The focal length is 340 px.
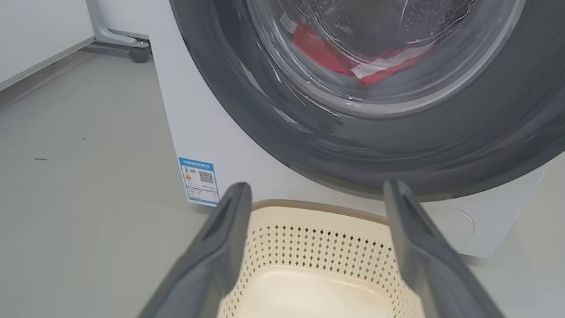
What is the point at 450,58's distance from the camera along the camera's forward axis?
0.36m

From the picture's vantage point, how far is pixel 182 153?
54.7 centimetres

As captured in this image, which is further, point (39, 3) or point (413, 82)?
point (39, 3)

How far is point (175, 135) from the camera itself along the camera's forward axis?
0.52 meters

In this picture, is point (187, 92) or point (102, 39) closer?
point (187, 92)

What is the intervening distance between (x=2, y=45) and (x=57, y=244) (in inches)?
19.00

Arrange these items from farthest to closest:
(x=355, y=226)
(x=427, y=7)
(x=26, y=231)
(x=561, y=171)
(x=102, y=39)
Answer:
(x=102, y=39) → (x=561, y=171) → (x=26, y=231) → (x=355, y=226) → (x=427, y=7)

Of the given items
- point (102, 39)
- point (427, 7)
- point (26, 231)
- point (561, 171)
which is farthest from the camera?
point (102, 39)

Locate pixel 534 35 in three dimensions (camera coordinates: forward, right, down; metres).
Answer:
(0.287, 0.237, -0.116)

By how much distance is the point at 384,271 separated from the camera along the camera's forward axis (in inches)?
18.61

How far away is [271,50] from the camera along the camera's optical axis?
395 millimetres

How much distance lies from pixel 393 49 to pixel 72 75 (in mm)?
902

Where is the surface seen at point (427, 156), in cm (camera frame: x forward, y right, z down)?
(37.0, 16.4, -0.2)

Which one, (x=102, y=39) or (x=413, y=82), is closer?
(x=413, y=82)

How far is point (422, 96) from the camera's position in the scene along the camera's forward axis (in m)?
0.38

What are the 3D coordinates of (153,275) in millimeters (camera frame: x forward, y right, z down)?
(527, -187, 171)

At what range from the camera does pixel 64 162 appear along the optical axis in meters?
0.70

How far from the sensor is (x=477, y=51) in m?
0.34

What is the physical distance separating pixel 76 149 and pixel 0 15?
325mm

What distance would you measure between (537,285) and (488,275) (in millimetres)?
81

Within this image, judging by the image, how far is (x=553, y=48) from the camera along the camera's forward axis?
10.86 inches

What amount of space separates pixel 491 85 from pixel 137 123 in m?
0.72

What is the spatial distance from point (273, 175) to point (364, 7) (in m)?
0.27
